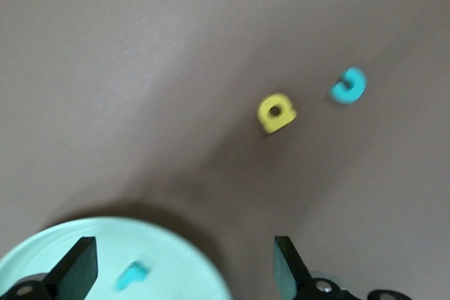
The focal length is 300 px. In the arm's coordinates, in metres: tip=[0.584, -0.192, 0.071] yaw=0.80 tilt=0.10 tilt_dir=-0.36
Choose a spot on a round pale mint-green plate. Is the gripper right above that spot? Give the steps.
Round pale mint-green plate: at (183, 282)
Spot straight below the gripper: (188, 188)
Error right in the picture ≈ -0.007 m
Error up in the picture ≈ -0.078 m
Picture right, in the arm's axes = (cos(yaw), sin(yaw)) = (cos(0.80), sin(0.80)) = (0.697, 0.717)
Picture up, in the arm's axes = (-sin(yaw), cos(yaw)) = (-0.717, 0.697)
Move = error right × picture right + error up × picture up = -0.007 × (0.697, 0.717) + (-0.078) × (-0.717, 0.697) = (0.051, -0.059) m
Goal = tip + move = (0.584, -0.192) + (0.051, -0.059) = (0.635, -0.251) m
Length of the move = √(0.051² + (-0.059)²) = 0.078 m
Lined up (within 0.02 m)? 0.078 ≥ 0.02, so no
